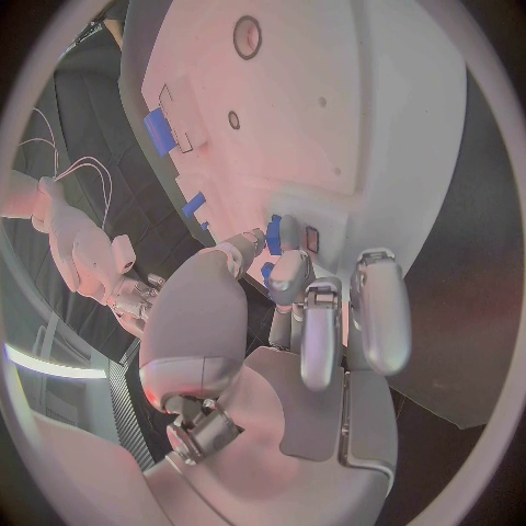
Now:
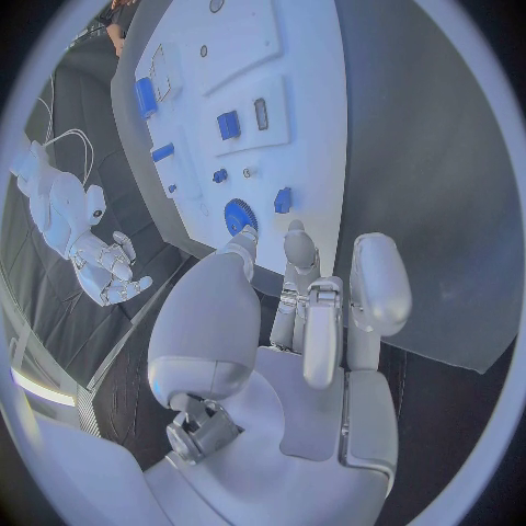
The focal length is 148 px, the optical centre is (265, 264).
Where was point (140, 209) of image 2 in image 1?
[166, 198]
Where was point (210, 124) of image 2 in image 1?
[250, 205]
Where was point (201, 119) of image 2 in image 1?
[236, 191]
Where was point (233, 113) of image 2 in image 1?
[281, 222]
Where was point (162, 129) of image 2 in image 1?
[187, 167]
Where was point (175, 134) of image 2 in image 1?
[205, 185]
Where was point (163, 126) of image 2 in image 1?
[188, 165]
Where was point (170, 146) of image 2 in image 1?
[200, 196]
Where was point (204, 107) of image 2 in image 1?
[240, 182]
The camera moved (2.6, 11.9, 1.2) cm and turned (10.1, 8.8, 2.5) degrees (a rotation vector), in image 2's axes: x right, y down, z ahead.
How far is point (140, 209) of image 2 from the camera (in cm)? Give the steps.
In image 1: (166, 198)
Lens distortion: too large to triangulate
Depth by eye ≈ 83.2 cm
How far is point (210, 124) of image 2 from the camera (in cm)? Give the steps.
In image 1: (250, 205)
Lens distortion: too large to triangulate
Depth by eye ≈ 14.9 cm
